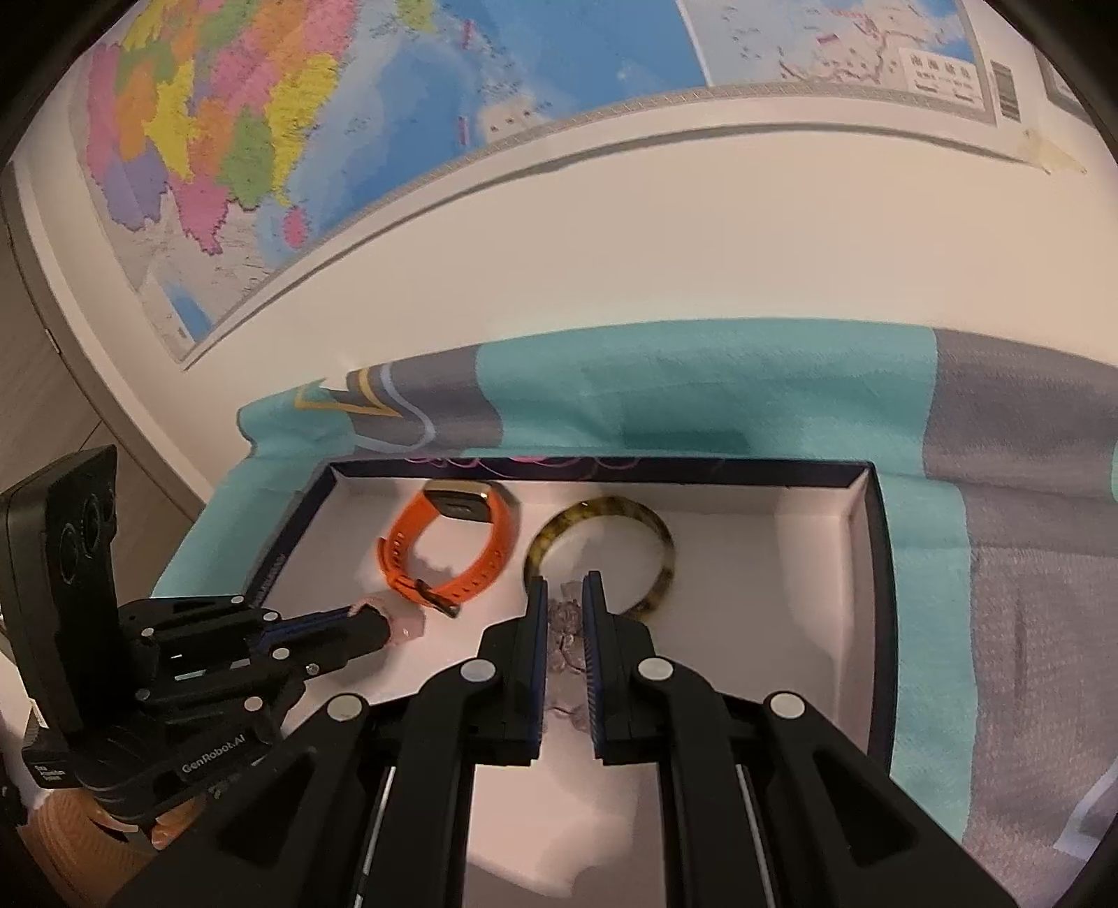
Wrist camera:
Going straight from the orange watch at (460, 499) to the box at (782, 591) covers 0.146 m.
Width-wise, the orange watch comes in at 0.065 m.
Comparing the orange watch with the box, the nearer to the camera is the box.
